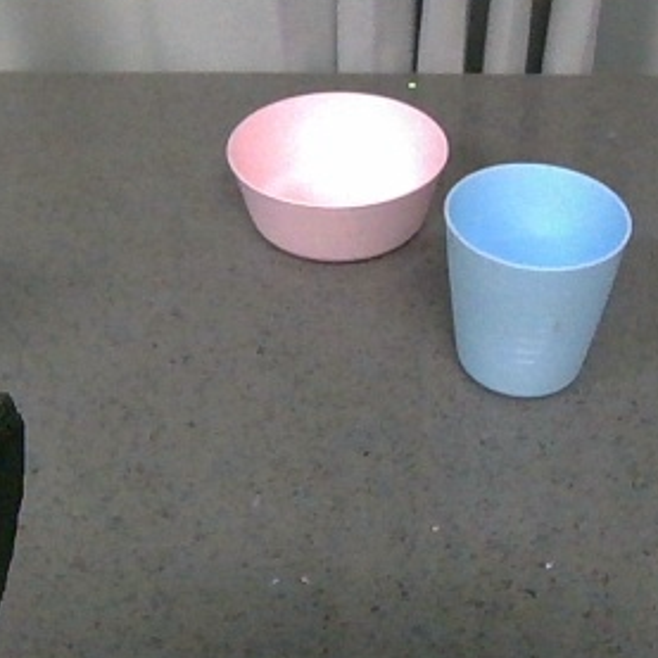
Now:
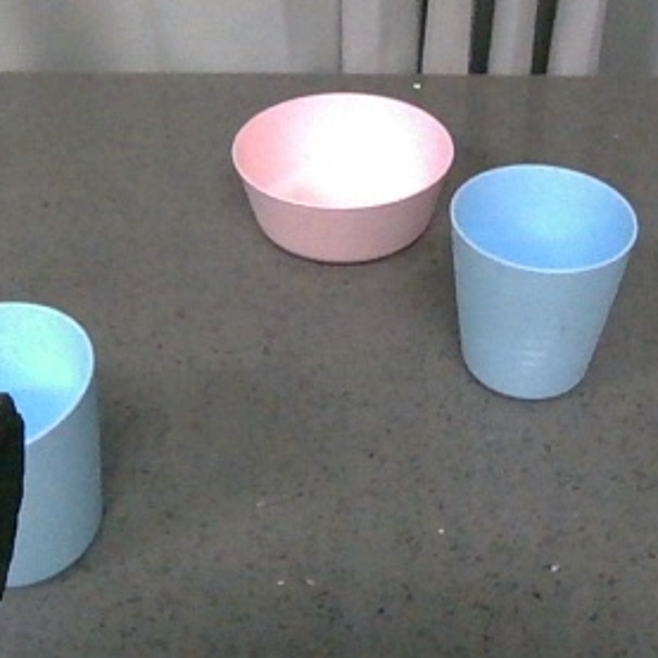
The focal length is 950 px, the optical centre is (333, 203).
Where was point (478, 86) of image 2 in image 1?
[473, 85]
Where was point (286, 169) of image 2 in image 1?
[280, 168]
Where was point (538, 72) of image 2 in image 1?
[533, 70]
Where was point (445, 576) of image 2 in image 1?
[439, 573]
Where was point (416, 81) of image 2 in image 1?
[411, 80]
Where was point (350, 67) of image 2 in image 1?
[345, 66]
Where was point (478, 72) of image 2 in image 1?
[473, 71]
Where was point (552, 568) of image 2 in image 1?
[546, 566]
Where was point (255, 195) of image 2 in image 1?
[250, 195]
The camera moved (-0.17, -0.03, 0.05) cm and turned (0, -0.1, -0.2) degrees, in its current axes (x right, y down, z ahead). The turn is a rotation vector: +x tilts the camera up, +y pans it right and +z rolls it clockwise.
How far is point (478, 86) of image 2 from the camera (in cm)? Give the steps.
Match in image 1: (473, 85)
Lens distortion: small
Without the rotation = (473, 85) rotated by (0, 0.1, 0.2) degrees = (475, 85)
Parallax in x = 475 - 478 = -3 px, too small to triangulate
Depth ≈ 69.0 cm
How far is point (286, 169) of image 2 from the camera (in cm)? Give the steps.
Match in image 1: (280, 168)
Lens distortion: small
Without the rotation = (280, 168) rotated by (0, 0.1, 0.2) degrees = (282, 168)
Parallax in x = 282 - 286 = -4 px, too small to triangulate
Depth ≈ 56.1 cm
